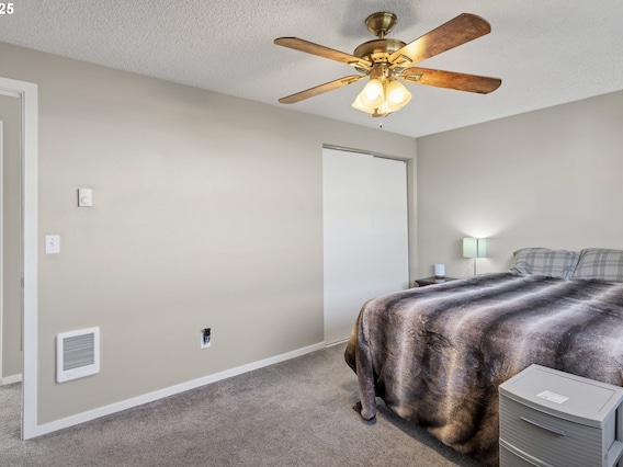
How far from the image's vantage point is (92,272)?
2.43 meters

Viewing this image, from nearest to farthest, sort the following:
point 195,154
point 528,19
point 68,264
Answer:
point 528,19
point 68,264
point 195,154

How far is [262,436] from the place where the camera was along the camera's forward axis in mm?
2173

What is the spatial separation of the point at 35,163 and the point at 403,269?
3928 mm

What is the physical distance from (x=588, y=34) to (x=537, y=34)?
303 mm

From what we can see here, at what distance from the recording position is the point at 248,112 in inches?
125

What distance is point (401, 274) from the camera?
467 cm

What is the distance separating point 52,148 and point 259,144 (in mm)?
1554

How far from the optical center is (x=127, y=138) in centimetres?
256

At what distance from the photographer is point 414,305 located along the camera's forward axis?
2221 millimetres

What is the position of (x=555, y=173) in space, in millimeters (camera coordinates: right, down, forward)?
(2429, -596, 3503)

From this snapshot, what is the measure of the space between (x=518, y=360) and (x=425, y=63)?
201cm

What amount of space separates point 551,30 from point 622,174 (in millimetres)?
1853

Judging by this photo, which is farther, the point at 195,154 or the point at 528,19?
the point at 195,154

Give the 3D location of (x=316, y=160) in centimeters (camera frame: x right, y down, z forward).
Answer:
(5, -76, 368)

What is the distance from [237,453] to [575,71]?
3494 millimetres

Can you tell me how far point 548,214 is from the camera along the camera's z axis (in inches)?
140

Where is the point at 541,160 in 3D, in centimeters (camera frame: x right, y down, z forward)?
(235, -75, 360)

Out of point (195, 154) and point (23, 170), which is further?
point (195, 154)

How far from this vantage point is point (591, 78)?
9.08 ft

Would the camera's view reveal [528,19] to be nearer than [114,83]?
Yes

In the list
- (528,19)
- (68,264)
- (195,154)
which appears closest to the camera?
(528,19)

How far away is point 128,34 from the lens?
206 cm
